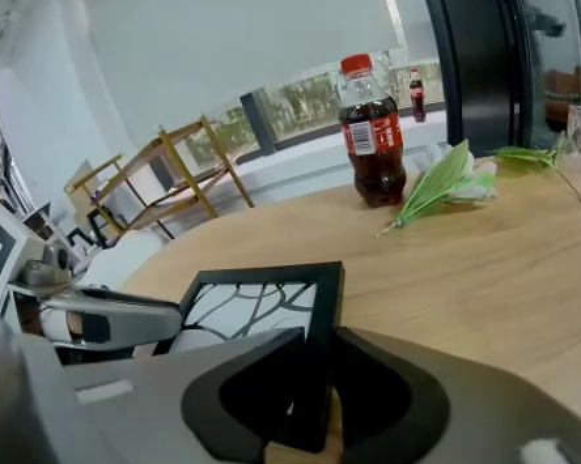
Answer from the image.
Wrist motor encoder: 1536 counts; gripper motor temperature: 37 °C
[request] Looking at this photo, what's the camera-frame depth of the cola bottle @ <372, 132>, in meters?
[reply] 0.157 meters
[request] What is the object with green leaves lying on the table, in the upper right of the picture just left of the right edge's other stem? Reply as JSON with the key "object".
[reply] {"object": "flower"}
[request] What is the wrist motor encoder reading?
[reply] 1536 counts
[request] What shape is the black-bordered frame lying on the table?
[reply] Rectangular, with square corners
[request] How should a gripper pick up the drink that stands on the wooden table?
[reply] Grip around its middle, keep it upright
